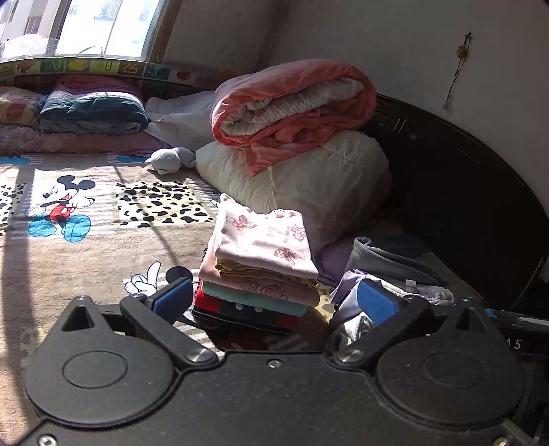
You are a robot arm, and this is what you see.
[request] how far apart the cream duvet @ (308, 185) and the rolled orange quilt @ (292, 106)
Answer in millimetres.
[reply] about 270 mm
[request] What's the depth to the dark headboard @ (463, 191)? Answer in millimetres.
[reply] about 718 mm
[request] How much farther than the cartoon-print blanket @ (79, 240) is the spot at pixel (381, 135) from the camera? Answer in millimetres.
[reply] about 486 mm
[request] Please verify whether the lens is less than 300 mm from the cream duvet @ (308, 185). True or false?
[reply] false
